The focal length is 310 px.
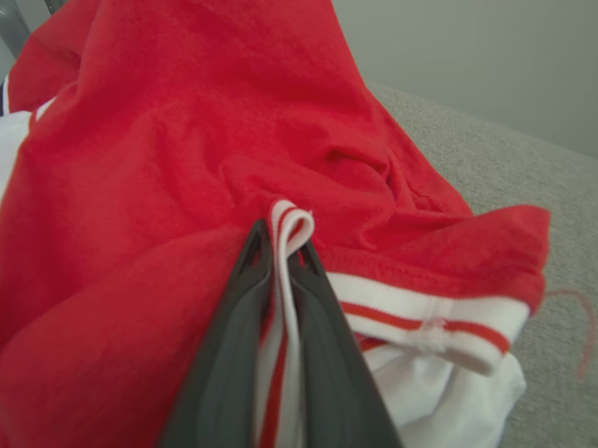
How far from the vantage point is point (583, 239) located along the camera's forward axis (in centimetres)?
14.8

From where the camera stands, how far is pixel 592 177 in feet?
0.58

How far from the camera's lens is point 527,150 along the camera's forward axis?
17.8 cm

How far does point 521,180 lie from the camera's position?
0.539ft

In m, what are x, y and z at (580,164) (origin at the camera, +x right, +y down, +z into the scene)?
(0.160, -0.034, 0.180)

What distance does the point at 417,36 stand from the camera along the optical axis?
358mm

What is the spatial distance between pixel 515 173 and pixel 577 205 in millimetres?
32

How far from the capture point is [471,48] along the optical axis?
1.169 feet

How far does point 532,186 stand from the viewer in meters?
0.16

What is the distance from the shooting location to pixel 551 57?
34.6 centimetres

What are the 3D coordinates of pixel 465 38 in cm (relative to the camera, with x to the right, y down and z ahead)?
(19.0, -21.2, 35.1)

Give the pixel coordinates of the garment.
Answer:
(169, 156)
